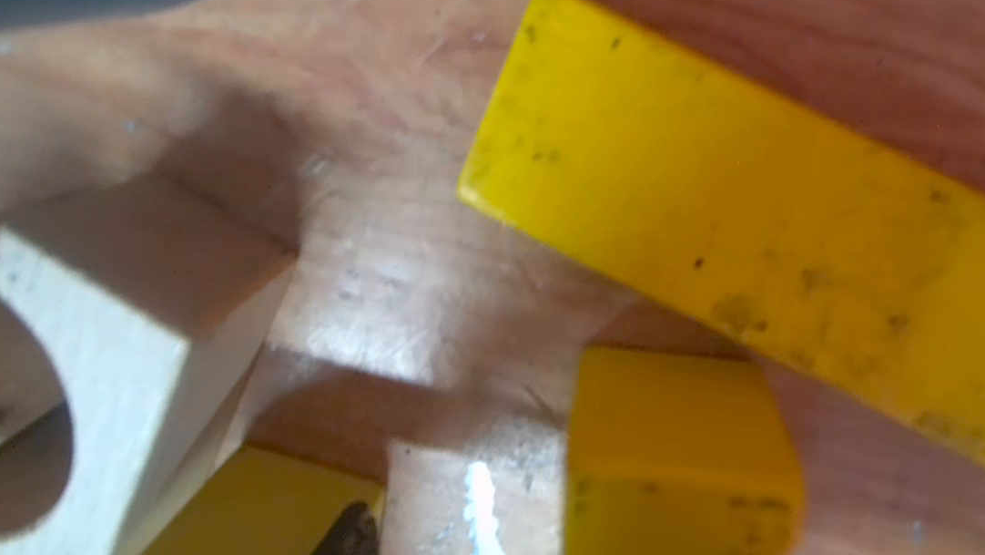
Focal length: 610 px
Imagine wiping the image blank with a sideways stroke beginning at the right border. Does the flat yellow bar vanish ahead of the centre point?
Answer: yes
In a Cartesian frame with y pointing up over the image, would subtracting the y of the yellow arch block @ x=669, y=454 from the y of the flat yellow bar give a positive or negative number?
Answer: positive
